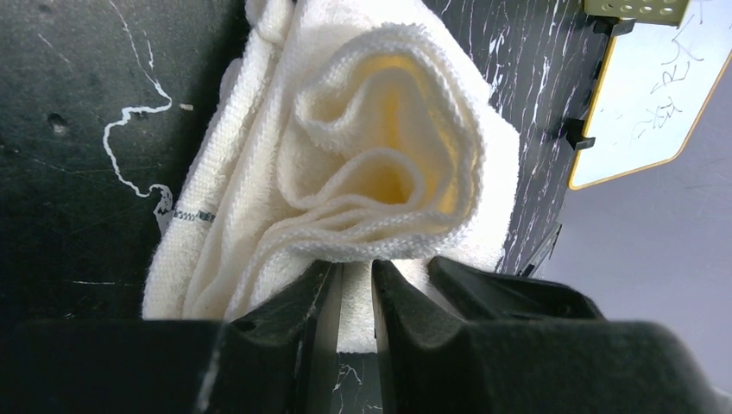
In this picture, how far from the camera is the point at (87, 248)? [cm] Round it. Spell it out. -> nine centimetres
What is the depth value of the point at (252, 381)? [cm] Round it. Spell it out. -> five centimetres
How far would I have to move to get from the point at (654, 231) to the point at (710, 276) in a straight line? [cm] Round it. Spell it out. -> twelve centimetres
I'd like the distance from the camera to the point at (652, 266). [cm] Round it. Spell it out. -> seventy-three centimetres
